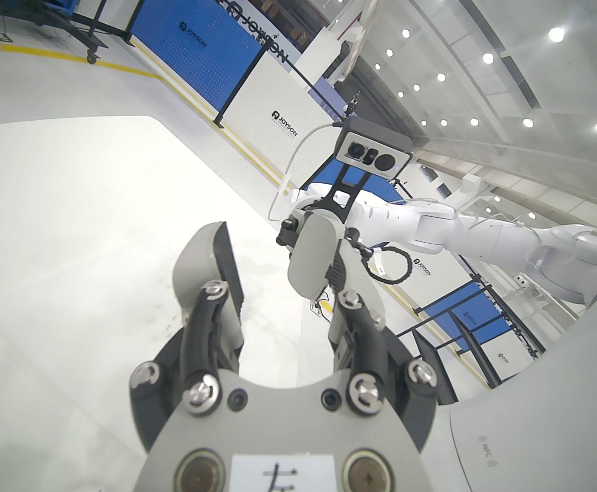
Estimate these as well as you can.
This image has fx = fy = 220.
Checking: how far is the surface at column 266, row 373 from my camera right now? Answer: About 35.6 centimeters.
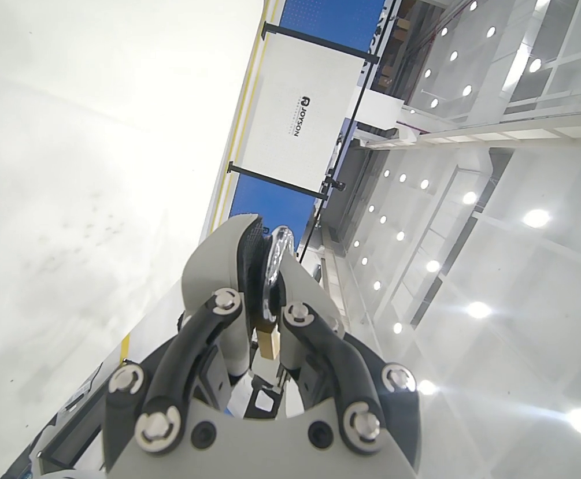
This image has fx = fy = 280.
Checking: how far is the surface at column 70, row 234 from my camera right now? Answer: About 22.6 centimeters.
